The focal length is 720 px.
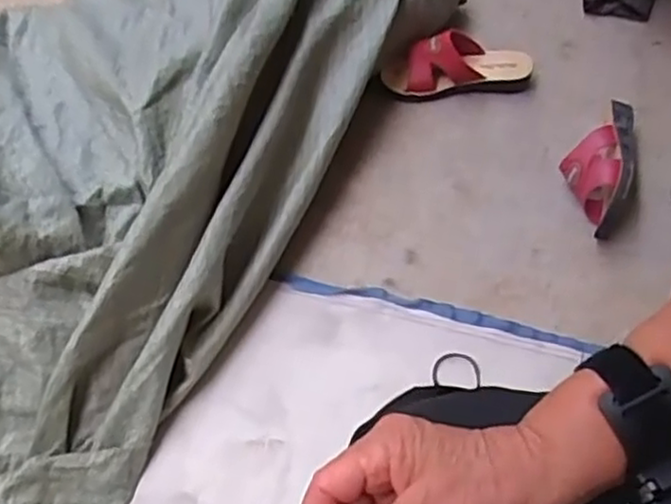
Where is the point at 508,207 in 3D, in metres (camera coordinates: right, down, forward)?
(0.252, -0.063, 1.020)

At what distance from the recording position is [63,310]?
0.845 metres

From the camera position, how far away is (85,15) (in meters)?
1.097

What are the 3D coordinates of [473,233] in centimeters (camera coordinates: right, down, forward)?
(19.7, -2.6, 100.0)

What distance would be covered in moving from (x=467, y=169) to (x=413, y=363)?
323mm

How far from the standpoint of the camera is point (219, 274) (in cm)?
88.4

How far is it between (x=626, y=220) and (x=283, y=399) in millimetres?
520

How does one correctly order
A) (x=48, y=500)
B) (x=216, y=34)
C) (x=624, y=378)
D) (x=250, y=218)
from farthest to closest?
1. (x=216, y=34)
2. (x=250, y=218)
3. (x=48, y=500)
4. (x=624, y=378)

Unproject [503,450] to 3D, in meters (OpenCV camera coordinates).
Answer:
(0.075, 0.088, 0.313)

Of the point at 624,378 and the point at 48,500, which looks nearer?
the point at 624,378

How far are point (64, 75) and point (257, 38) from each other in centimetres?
28.2

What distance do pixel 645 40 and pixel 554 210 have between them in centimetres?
42.6

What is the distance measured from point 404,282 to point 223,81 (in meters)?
0.342

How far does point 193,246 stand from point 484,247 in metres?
0.386

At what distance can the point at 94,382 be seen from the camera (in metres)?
0.846

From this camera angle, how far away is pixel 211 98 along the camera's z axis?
0.904m

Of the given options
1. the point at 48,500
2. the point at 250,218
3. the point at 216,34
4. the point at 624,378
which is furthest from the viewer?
the point at 216,34

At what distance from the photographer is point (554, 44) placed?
120.4 centimetres

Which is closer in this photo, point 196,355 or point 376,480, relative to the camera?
point 376,480

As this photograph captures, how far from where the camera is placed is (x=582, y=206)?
1.000m

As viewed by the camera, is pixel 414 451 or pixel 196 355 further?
pixel 196 355

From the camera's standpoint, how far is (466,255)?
97.9 cm

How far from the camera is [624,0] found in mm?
1226
